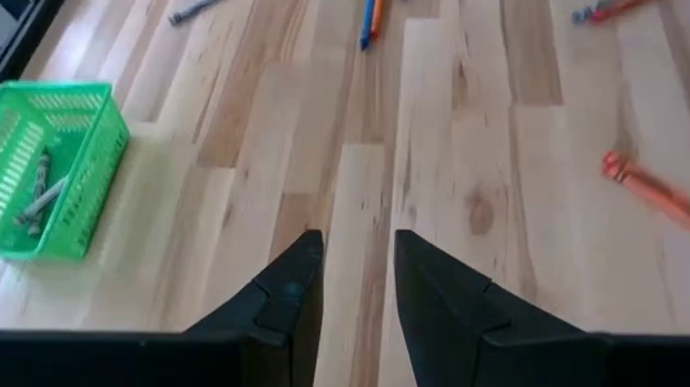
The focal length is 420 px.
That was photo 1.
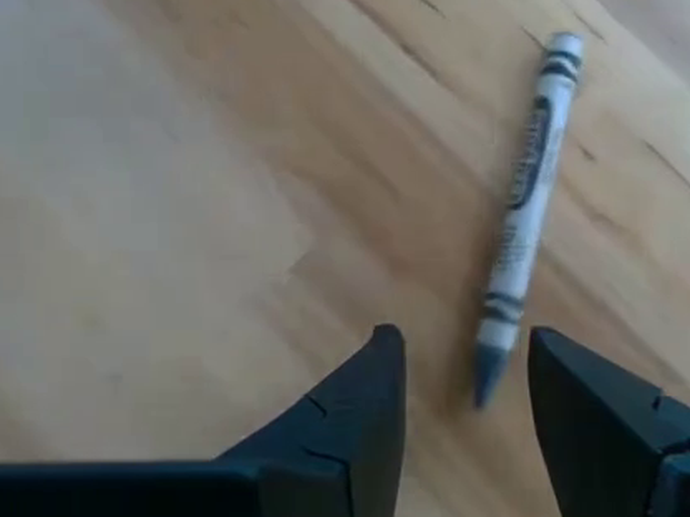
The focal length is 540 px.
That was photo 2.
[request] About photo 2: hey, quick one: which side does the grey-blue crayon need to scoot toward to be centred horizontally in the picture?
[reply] left
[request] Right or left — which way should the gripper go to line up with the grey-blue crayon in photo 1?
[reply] left
